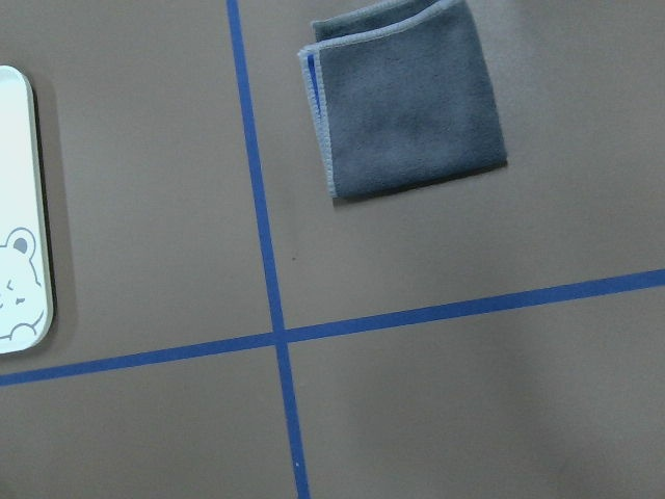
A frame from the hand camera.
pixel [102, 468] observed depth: 40.2 centimetres.
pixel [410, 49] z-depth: 34.2 centimetres.
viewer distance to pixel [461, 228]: 33.2 centimetres.
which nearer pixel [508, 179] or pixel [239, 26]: Pixel [508, 179].
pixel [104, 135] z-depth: 42.4 centimetres.
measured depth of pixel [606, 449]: 29.9 centimetres.
